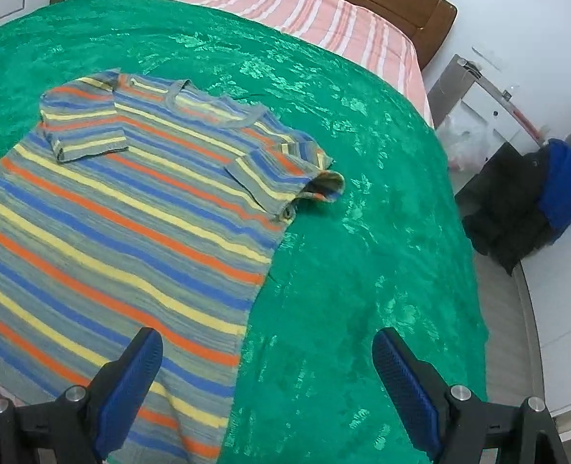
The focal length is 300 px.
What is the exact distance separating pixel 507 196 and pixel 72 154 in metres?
1.888

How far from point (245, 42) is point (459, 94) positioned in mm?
1224

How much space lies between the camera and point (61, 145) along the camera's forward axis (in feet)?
0.911

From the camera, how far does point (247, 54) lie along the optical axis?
669 mm

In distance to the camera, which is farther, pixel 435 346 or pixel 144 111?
pixel 144 111

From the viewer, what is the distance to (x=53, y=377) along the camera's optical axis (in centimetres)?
16.5

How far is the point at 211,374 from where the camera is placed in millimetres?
219

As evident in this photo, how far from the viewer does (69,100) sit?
32.1 cm

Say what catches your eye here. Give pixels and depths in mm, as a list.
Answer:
- striped short-sleeved shirt (116, 237): 256 mm
- green bedcover (358, 256): 372 mm

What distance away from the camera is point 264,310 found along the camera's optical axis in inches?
10.98

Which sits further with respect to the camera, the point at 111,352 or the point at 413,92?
the point at 413,92

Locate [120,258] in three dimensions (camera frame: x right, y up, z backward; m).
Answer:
(-0.153, -0.023, -0.246)

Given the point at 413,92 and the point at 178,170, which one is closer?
the point at 178,170

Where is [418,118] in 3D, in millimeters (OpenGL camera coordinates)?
(460, 394, -901)

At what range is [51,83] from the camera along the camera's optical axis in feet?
1.169

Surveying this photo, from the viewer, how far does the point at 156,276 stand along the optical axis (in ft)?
0.822

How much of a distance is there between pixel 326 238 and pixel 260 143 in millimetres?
176

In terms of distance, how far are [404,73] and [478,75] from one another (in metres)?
0.697
